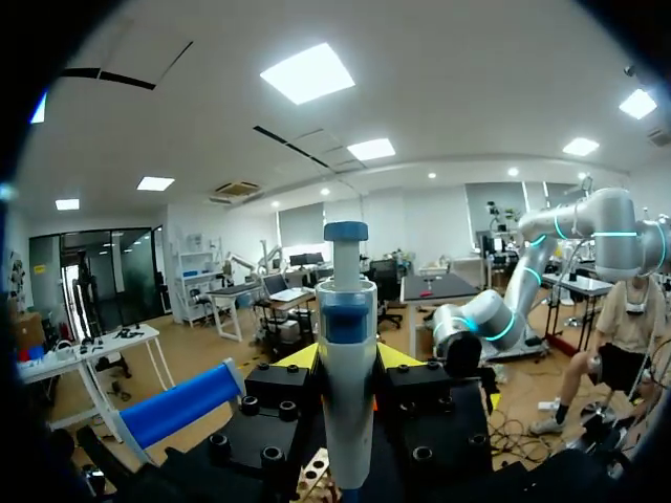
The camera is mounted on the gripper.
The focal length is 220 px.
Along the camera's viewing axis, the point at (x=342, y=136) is 254.7 centimeters out.
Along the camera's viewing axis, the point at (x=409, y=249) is 513.5 centimeters out.
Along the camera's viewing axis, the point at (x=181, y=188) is 308.0 centimeters out.
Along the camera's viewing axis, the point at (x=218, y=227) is 478.4 centimeters out.
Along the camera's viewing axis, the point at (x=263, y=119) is 187.1 centimeters out.
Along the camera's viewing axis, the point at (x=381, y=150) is 291.5 centimeters out.
